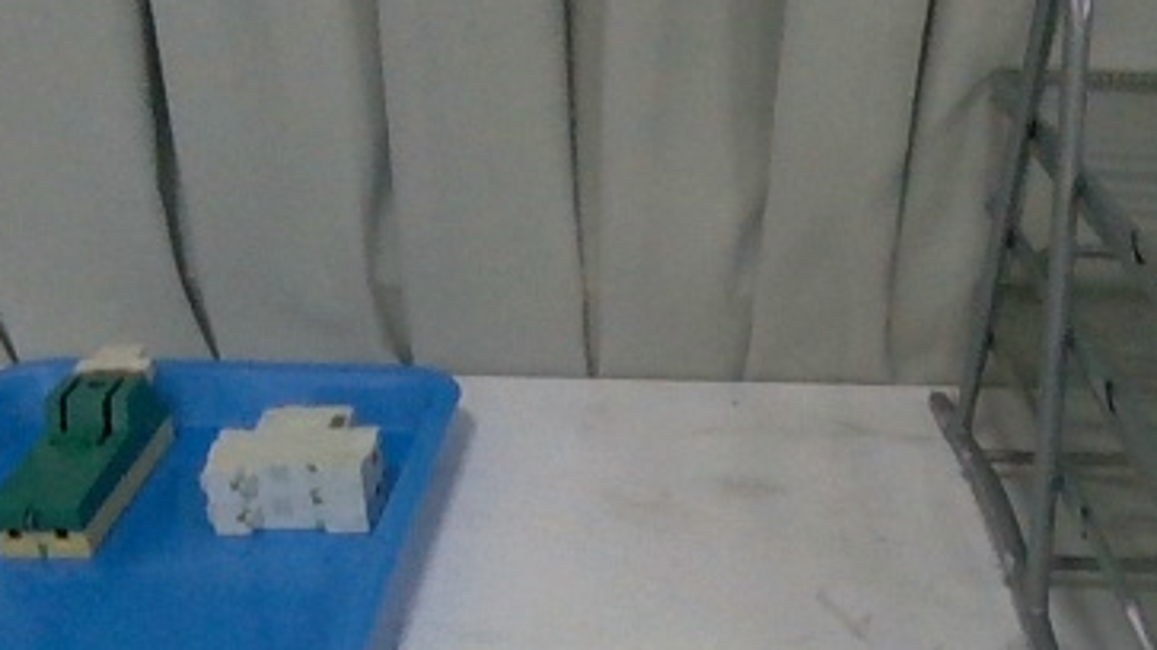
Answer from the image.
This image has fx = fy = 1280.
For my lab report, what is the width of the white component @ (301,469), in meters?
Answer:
About 0.083 meters.
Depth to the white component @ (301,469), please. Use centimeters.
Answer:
About 59.1 centimeters.
